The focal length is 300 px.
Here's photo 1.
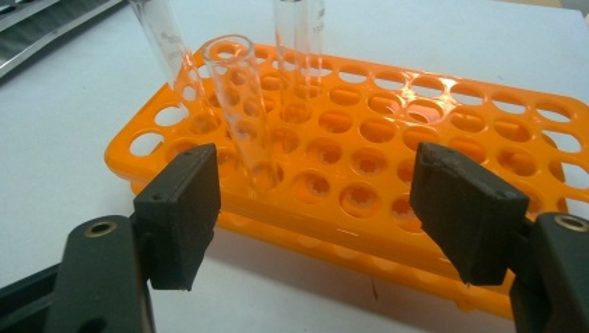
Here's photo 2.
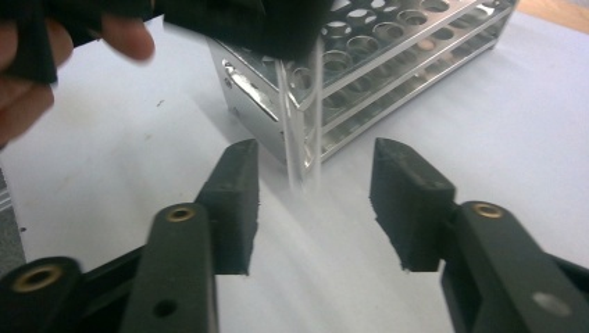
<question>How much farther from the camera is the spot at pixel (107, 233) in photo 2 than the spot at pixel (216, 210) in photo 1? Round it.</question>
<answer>4 in</answer>
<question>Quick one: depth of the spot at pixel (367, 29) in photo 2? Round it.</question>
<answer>8 in</answer>
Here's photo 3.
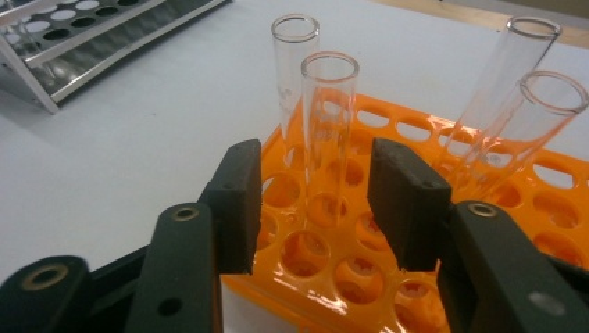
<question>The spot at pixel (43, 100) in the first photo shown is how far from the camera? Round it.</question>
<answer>10 in</answer>
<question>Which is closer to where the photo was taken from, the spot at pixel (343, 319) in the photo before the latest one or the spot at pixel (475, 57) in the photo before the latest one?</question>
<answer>the spot at pixel (343, 319) in the photo before the latest one</answer>
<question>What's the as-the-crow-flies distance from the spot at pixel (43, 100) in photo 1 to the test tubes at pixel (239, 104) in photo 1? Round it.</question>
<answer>10 in</answer>
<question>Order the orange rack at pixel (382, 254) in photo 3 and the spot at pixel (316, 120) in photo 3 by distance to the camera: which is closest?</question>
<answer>the spot at pixel (316, 120) in photo 3</answer>
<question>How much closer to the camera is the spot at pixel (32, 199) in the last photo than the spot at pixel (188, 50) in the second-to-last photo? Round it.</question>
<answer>5 in</answer>
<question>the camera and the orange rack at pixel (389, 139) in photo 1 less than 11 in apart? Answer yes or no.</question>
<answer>yes</answer>
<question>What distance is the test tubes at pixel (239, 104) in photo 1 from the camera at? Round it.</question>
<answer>4 in</answer>
